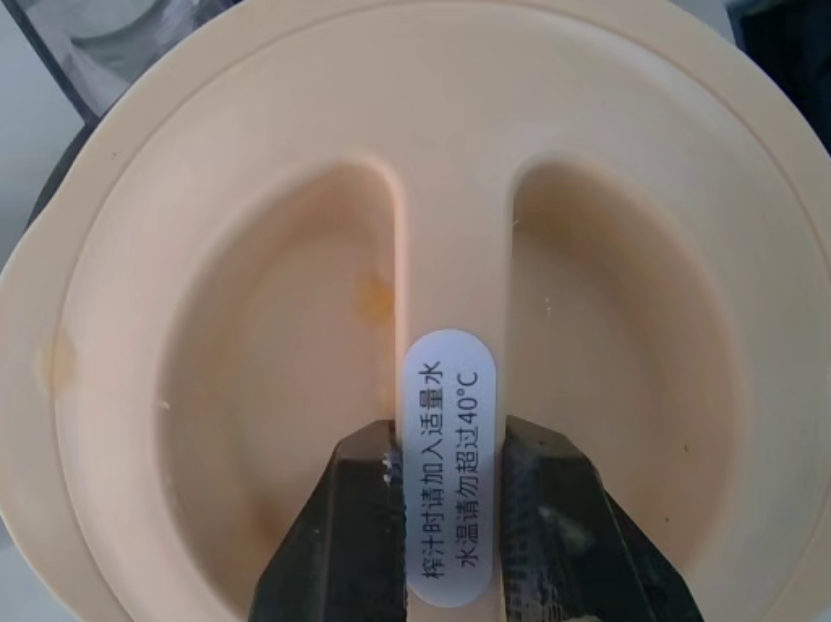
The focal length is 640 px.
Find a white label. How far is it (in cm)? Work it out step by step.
Pixel: (451, 467)
Opposite edges: (449, 331), (449, 606)
Span in pixels = 606 - 331 = 275 px
True span ~ 4.0 cm
Distance from the camera = focal length * true span / span in pixels = 640 * 4.0 / 275 = 9.3 cm
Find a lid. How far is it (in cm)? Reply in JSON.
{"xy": [566, 180], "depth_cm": 9.5}
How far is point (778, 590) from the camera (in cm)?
10.1
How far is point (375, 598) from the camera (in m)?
0.063
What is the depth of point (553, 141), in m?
0.092
